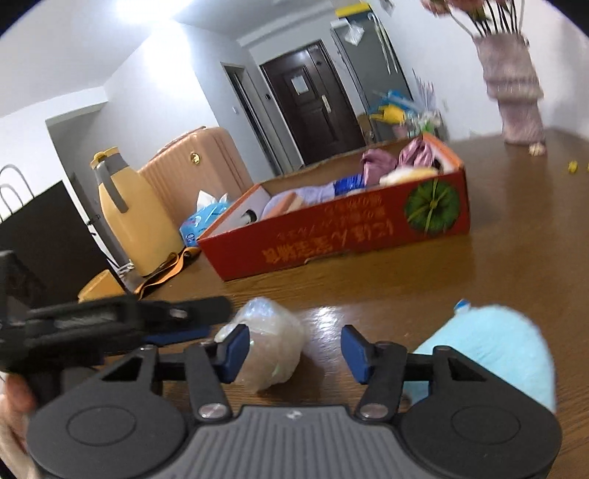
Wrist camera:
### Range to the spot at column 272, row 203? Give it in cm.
47.0 cm

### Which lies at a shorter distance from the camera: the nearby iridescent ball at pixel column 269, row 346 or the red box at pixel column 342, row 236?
the nearby iridescent ball

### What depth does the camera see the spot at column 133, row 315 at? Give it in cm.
11.7 cm

